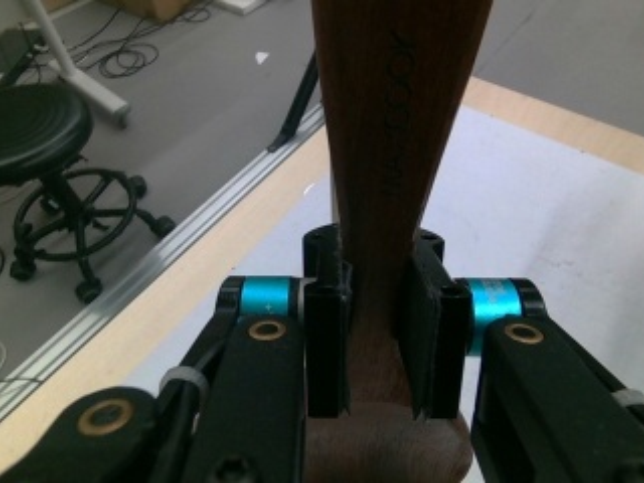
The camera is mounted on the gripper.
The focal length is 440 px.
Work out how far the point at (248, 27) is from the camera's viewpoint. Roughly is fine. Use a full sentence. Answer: The camera sees the point at (248, 27) at a depth of 2.0 meters.
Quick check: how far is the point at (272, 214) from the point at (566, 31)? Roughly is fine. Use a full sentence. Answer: The actual distance between the point at (272, 214) and the point at (566, 31) is close to 2.0 meters.
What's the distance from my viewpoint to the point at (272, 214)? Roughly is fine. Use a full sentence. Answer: Measured from the camera, the point at (272, 214) is 0.5 meters away.
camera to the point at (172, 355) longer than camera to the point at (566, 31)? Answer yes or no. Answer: no
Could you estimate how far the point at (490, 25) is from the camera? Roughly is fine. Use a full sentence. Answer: The distance between the lens and the point at (490, 25) is 2.0 meters.
